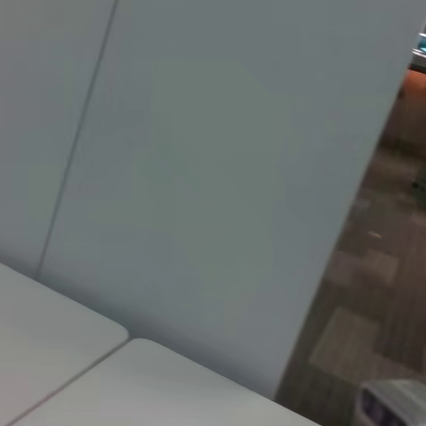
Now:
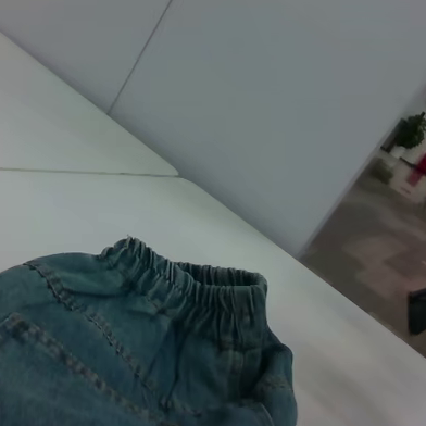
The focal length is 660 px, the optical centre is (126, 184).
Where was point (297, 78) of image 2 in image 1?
[225, 207]
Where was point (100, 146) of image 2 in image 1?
[40, 344]
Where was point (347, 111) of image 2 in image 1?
[285, 233]
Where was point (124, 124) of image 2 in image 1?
[57, 283]
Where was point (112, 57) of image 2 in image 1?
[25, 214]
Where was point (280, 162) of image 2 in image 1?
[233, 296]
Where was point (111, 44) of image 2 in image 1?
[21, 201]
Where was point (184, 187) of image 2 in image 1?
[141, 354]
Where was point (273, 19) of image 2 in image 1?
[183, 150]
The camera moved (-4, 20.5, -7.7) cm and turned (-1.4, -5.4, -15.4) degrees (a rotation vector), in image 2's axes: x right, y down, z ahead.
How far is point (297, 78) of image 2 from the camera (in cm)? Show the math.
Same point in image 1: (225, 207)
Lens distortion: small
With the camera's turn undone = (225, 207) rotated by (1.4, 5.4, 15.4) degrees = (281, 226)
Shift in y = 226 - 78 = 148 px
Pixels from centre = 226 - 184 = 42 px
Depth = (focal length × move down - pixels from centre × move ahead) / shift = (660 × 20.5 - 42 × (-7.7)) / 148 = (13530 - (-323.4)) / 148 = 13853.4 / 148 = 93.6 cm
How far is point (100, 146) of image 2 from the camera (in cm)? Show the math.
Same point in image 1: (40, 344)
Lens distortion: small
With the camera's turn undone = (40, 344) rotated by (1.4, 5.4, 15.4) degrees = (66, 306)
Shift in y = 306 - 146 = 160 px
Pixels from centre = 306 - 184 = 122 px
Depth = (focal length × move down - pixels from centre × move ahead) / shift = (660 × 20.5 - 122 × (-7.7)) / 160 = (13530 - (-939.4)) / 160 = 14469.4 / 160 = 90.4 cm
